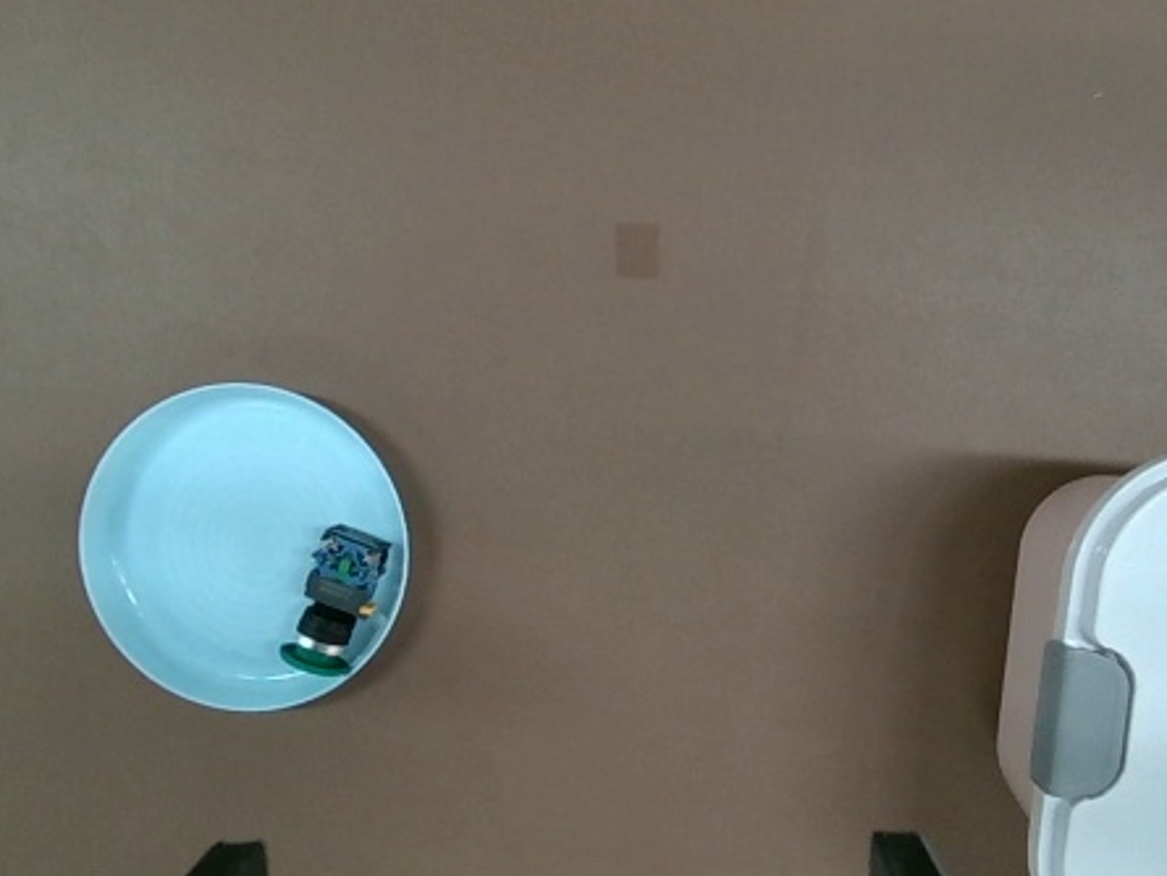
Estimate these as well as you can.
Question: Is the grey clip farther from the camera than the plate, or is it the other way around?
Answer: That would be the plate.

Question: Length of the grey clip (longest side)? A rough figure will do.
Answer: Probably 7cm.

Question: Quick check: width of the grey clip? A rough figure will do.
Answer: About 4cm.

